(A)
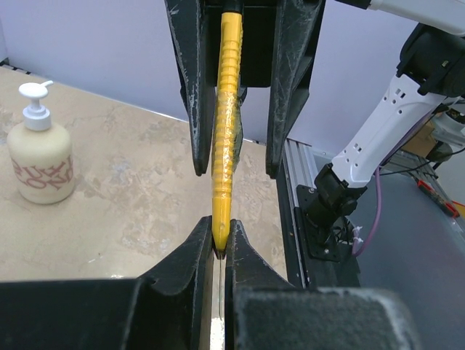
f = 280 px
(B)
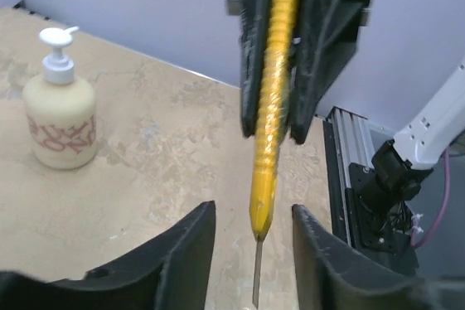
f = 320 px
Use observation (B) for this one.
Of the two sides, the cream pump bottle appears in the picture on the left.
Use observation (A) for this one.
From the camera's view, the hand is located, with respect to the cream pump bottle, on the right.
